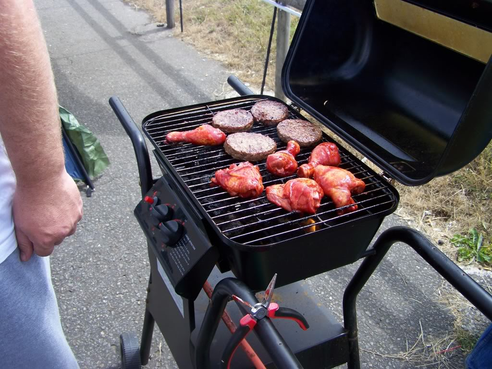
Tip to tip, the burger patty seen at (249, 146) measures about 0.102 m.
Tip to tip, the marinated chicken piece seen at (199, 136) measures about 0.118 m.
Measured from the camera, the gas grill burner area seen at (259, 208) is 1.078 m away.
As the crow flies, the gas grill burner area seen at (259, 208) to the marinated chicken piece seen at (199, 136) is 0.220 m.
